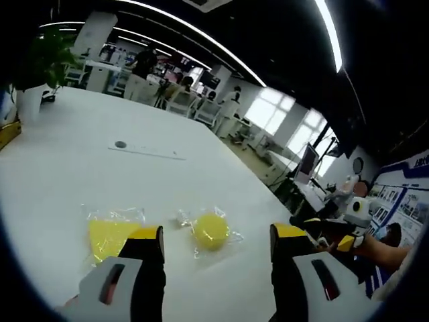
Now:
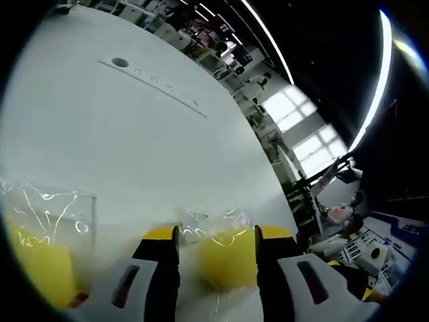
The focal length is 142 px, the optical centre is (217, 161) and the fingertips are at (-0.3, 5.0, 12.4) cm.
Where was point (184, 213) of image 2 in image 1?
[178, 213]
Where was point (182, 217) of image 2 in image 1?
[178, 215]
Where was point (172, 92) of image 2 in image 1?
[159, 153]
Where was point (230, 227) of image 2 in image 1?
[210, 212]
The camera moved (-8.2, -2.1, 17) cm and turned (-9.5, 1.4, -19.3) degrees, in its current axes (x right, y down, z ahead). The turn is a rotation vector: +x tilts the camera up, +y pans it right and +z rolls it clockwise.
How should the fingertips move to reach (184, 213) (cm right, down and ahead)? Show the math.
Match in image 1: (178, 213)
Lens distortion: too large to triangulate
Depth ≈ 14.6 cm
Right of the camera ≈ -3.7 cm
Down from the camera ≈ 5.8 cm
Offset = (right, down, depth) - fingertips = (-3.7, 5.8, 14.6) - (-0.3, 5.0, 12.4) = (-3.4, 0.8, 2.2) cm
Would closing now pinch that exact spot? no
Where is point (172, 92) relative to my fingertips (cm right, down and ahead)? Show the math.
Match in image 1: (159, 153)
Lens distortion: too large to triangulate
Depth ≈ 27.5 cm
Right of the camera ≈ -9.8 cm
Down from the camera ≈ -14.9 cm
Offset = (right, down, depth) - fingertips = (-9.8, -14.9, 27.5) - (-0.3, 5.0, 12.4) = (-9.5, -19.9, 15.1) cm
Would closing now pinch that exact spot? no
